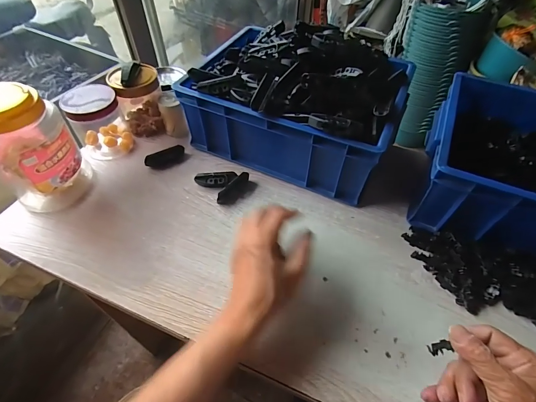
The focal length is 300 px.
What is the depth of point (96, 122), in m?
0.496
